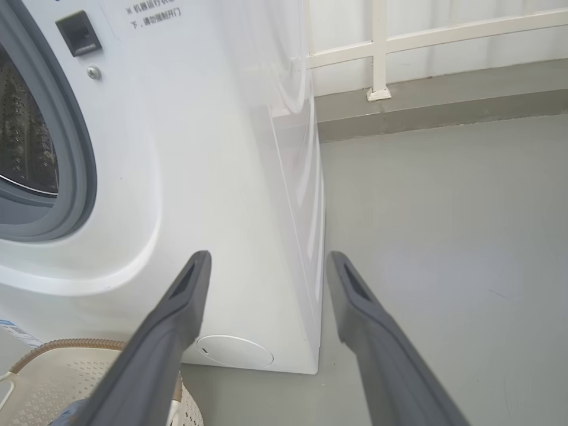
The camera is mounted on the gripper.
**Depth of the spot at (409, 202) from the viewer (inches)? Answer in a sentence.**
That's 26.2 inches.

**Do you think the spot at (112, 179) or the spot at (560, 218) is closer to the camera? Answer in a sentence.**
The spot at (112, 179) is closer to the camera.

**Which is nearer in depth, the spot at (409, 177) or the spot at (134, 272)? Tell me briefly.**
the spot at (134, 272)

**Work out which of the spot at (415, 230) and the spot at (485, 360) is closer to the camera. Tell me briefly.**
Looks like the spot at (485, 360).

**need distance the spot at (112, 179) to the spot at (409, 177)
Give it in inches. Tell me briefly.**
Roughly 26.4 inches.

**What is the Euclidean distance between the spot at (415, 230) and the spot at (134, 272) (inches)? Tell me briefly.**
About 20.6 inches apart.

